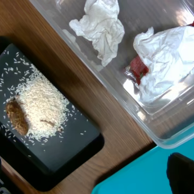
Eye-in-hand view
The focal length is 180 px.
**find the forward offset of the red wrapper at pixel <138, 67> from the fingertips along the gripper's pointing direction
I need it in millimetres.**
198 millimetres

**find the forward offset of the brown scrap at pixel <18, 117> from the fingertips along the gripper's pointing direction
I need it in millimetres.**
221 millimetres

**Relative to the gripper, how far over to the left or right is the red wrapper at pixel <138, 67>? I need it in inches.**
Right by 3.3 inches

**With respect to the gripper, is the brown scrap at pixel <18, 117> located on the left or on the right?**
Left

